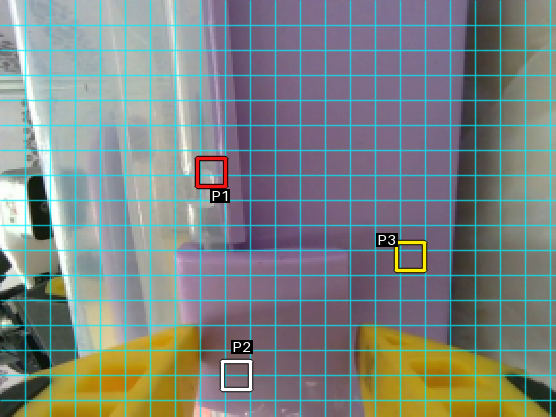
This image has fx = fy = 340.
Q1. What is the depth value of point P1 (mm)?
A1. 85 mm

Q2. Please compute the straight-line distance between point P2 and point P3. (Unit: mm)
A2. 60 mm

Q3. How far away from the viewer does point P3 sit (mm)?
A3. 103 mm

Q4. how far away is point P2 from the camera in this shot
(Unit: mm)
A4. 86 mm

